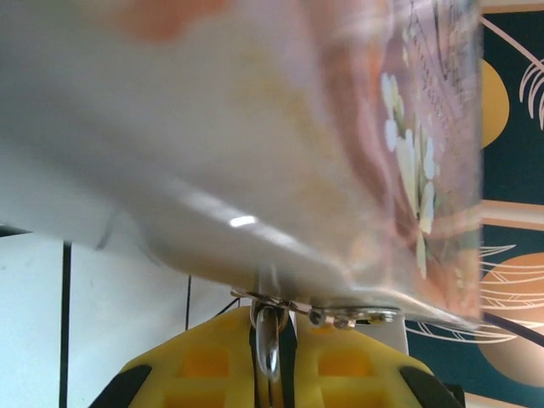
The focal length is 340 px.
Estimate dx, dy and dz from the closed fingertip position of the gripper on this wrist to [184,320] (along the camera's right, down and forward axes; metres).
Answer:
(-0.062, 0.046, 0.143)

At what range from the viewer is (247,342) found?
7.2 centimetres

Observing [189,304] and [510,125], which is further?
[510,125]

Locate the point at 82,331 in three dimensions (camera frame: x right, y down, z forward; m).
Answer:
(-0.084, 0.056, 0.148)

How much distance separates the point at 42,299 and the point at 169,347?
88 mm

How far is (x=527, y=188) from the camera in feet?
1.83

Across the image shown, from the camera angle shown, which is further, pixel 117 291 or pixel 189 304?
pixel 189 304

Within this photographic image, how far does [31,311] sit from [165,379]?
0.10 m

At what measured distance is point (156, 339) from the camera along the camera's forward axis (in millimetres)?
206

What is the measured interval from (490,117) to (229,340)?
2.134 feet

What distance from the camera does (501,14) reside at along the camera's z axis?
0.55 metres

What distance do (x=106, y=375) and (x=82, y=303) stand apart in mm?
46

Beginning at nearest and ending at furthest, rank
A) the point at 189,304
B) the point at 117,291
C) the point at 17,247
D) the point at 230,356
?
the point at 230,356 < the point at 17,247 < the point at 117,291 < the point at 189,304

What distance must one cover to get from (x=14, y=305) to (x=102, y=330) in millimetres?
50

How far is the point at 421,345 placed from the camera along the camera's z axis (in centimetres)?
62.5

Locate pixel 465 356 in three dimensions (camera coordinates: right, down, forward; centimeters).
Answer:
(35.4, 27.4, 60.4)

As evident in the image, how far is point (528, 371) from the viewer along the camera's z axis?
0.58m

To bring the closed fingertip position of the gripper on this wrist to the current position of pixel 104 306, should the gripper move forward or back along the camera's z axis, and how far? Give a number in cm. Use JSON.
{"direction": "forward", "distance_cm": 6.6}

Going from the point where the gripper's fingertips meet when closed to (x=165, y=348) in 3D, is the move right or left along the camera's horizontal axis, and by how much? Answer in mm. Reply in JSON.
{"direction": "left", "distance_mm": 23}

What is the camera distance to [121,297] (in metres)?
0.17

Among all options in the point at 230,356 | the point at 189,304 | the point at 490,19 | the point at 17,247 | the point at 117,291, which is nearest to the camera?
the point at 230,356

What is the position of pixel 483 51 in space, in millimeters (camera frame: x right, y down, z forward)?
(359, -261, 562)

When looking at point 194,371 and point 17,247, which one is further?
point 17,247

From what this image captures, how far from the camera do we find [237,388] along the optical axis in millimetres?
57

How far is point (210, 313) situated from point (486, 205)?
0.53m

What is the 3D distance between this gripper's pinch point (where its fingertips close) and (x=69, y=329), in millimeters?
101

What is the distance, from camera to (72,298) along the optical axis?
14.1 cm
